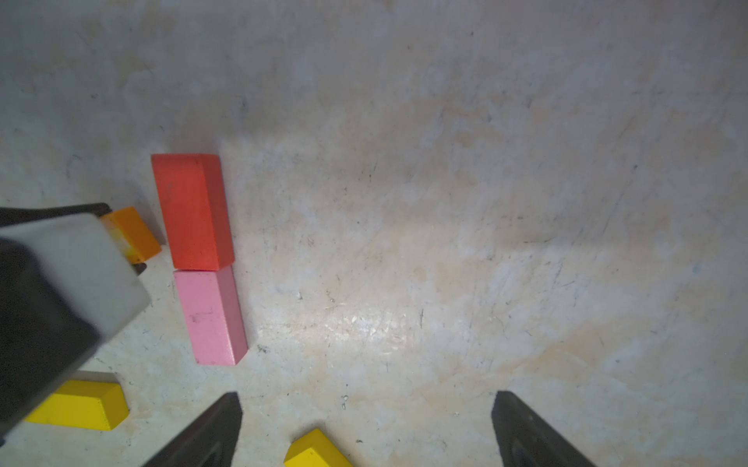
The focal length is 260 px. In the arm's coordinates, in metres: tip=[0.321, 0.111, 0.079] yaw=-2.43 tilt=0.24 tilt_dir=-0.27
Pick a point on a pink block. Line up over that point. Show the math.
Pink block: at (206, 289)
Spot straight below the gripper: (386, 304)
Error right in the image ≈ -0.103 m
Error up in the image ≈ 0.009 m
Image right, in the arm's axes = (cos(yaw), sin(yaw)) = (cos(-2.43), sin(-2.43)) = (-0.757, -0.653)
Image up, in the arm's axes = (-sin(yaw), cos(yaw)) = (0.653, -0.757)
Move = error right × image right + error up × image up = -0.103 × (-0.757, -0.653) + 0.009 × (0.653, -0.757) = (0.084, 0.060) m
Target = tip + move = (0.321, 0.111) + (0.084, 0.060) = (0.405, 0.171) m
Length of the move = √(0.084² + 0.060²) = 0.103 m
Lined up already (within 0.02 m)? 0.103 ≥ 0.02, so no
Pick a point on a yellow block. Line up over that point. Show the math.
Yellow block: at (87, 404)
Spot straight below the gripper: (386, 304)
Error right in the image ≈ -0.215 m
Error up in the image ≈ -0.083 m
Image right, in the arm's axes = (cos(yaw), sin(yaw)) = (cos(-2.43), sin(-2.43)) = (-0.757, -0.653)
Image up, in the arm's axes = (-sin(yaw), cos(yaw)) = (0.653, -0.757)
Move = error right × image right + error up × image up = -0.215 × (-0.757, -0.653) + (-0.083) × (0.653, -0.757) = (0.109, 0.203) m
Target = tip + move = (0.321, 0.111) + (0.109, 0.203) = (0.430, 0.314) m
Length of the move = √(0.109² + 0.203²) = 0.230 m
Lined up already (within 0.02 m)? 0.230 ≥ 0.02, so no
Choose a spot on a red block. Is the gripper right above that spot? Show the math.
Red block: at (188, 174)
Spot straight below the gripper: (386, 304)
Error right in the image ≈ -0.102 m
Error up in the image ≈ 0.070 m
Image right, in the arm's axes = (cos(yaw), sin(yaw)) = (cos(-2.43), sin(-2.43)) = (-0.757, -0.653)
Image up, in the arm's axes = (-sin(yaw), cos(yaw)) = (0.653, -0.757)
Move = error right × image right + error up × image up = -0.102 × (-0.757, -0.653) + 0.070 × (0.653, -0.757) = (0.123, 0.014) m
Target = tip + move = (0.321, 0.111) + (0.123, 0.014) = (0.444, 0.125) m
Length of the move = √(0.123² + 0.014²) = 0.124 m
Lined up (within 0.02 m)? 0.124 ≥ 0.02, so no
